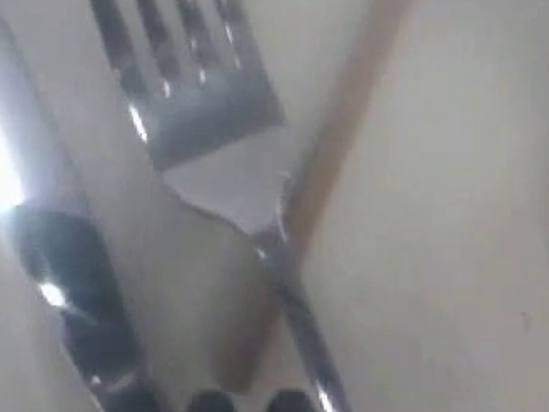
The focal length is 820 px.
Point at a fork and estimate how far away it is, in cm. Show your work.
Pixel: (221, 144)
Opposite edges: (187, 203), (303, 155)
Apparent span = sqrt((303 - 187)^2 + (203 - 155)^2) = 126 px
Actual span ≈ 2.1 cm
Distance from the camera = focal length * actual span / apparent span = 820 * 2.1 / 126 = 13.7 cm
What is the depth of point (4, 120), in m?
0.13
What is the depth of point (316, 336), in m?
0.14
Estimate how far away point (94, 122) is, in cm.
13.1
